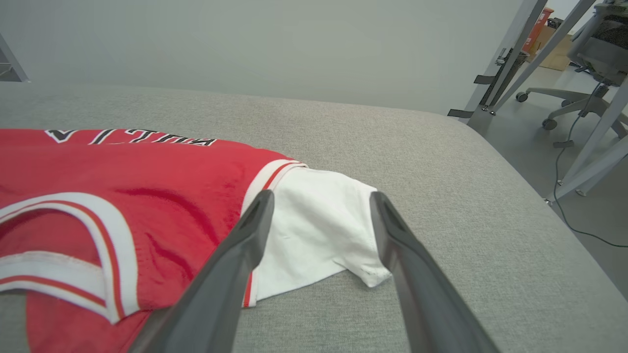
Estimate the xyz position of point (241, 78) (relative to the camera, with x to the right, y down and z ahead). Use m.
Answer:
(-0.157, -0.215, 0.533)

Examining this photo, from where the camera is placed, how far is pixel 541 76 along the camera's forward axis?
2.045 metres

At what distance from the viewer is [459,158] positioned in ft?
1.035

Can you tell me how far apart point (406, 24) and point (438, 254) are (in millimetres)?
445

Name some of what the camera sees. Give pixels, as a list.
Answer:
- office chair [588, 73]

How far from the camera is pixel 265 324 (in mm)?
152

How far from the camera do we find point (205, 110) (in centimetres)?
31.4

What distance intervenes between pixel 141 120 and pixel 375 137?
0.289 metres

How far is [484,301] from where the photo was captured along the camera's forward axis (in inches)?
7.12

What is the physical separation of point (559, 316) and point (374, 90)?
0.483m

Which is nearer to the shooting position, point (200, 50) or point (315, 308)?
point (315, 308)

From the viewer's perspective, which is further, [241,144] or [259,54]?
[259,54]

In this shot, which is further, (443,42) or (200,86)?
(200,86)

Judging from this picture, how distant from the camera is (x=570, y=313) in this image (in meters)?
0.181

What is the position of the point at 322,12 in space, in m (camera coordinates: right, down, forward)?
(0.018, -0.305, 0.447)

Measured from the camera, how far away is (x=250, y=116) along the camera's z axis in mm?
318

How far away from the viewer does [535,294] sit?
7.45 inches

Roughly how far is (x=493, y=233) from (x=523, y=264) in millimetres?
34
